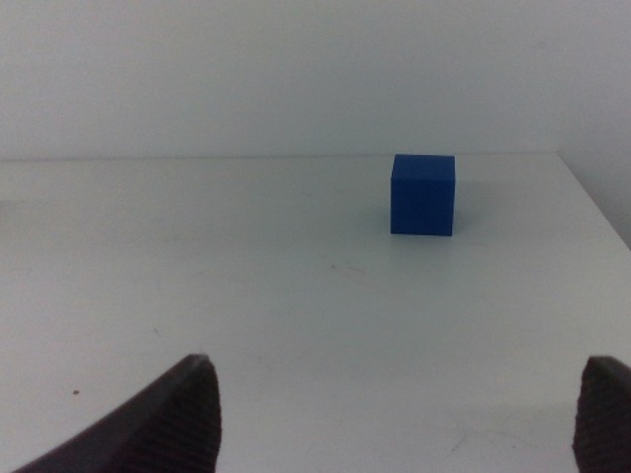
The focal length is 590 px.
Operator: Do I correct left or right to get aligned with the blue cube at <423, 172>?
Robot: Right.
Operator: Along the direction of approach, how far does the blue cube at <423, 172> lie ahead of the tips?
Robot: 0.361 meters.
